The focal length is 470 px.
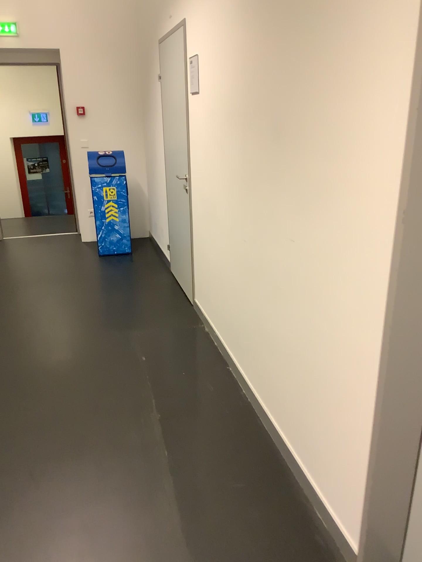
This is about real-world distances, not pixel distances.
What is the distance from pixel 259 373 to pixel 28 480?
1.14 metres

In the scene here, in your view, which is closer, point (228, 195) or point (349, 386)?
point (349, 386)

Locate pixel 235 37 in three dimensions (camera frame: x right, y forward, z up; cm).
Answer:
(12, 216, 110)

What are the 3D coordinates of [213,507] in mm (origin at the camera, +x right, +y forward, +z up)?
(12, 1821, -910)

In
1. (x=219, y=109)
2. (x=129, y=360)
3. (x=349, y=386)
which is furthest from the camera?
(x=129, y=360)

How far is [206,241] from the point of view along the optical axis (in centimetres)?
306

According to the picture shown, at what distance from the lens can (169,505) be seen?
1832 mm

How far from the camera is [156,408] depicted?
2445 mm

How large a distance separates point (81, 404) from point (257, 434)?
949 mm

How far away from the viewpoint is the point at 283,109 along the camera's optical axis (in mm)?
1731

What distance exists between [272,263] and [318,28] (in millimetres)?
919

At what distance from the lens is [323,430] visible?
5.57 ft

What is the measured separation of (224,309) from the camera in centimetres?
283

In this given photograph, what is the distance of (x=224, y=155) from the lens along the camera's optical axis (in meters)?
2.51

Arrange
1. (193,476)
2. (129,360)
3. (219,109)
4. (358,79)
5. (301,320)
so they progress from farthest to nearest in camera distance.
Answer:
1. (129,360)
2. (219,109)
3. (193,476)
4. (301,320)
5. (358,79)

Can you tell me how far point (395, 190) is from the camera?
1146 millimetres

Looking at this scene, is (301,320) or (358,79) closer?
(358,79)

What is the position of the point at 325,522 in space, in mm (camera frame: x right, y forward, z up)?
(422, 1707, -909)

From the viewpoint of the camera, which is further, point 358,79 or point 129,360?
point 129,360

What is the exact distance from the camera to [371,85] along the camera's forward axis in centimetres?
120

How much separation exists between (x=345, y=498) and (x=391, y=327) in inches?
27.7

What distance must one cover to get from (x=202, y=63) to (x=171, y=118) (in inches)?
40.5

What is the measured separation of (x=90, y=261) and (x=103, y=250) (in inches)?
7.0
